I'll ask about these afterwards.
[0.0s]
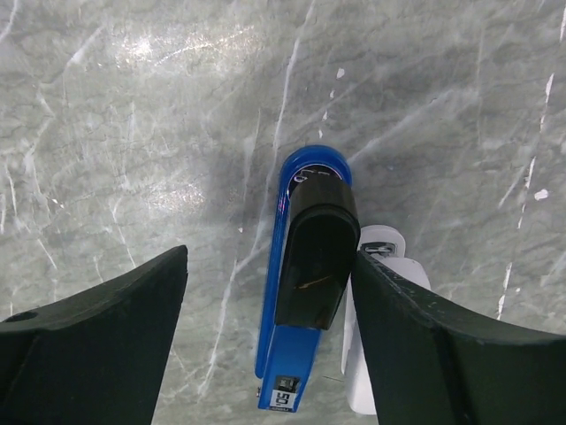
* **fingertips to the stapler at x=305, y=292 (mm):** 22
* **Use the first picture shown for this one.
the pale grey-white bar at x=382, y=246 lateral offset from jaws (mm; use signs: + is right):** +61
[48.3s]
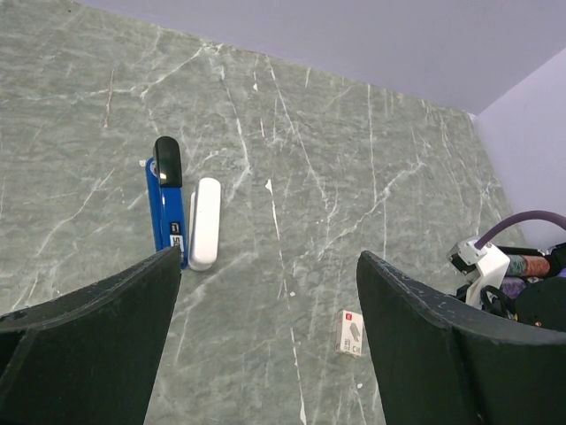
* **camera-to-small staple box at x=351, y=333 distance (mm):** 444
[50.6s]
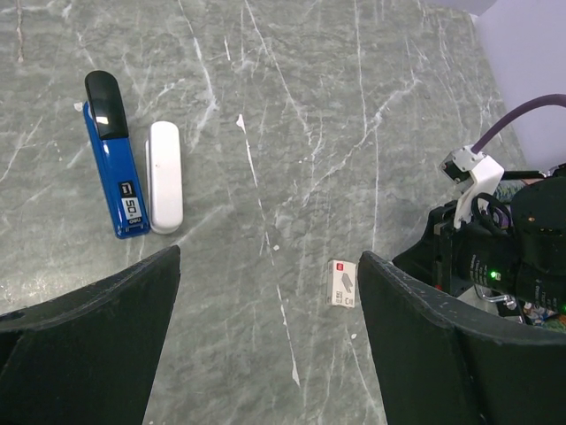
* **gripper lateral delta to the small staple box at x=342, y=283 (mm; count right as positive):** +76
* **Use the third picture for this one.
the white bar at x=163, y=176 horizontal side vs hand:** left
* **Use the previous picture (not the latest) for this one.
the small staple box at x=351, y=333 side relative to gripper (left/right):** right
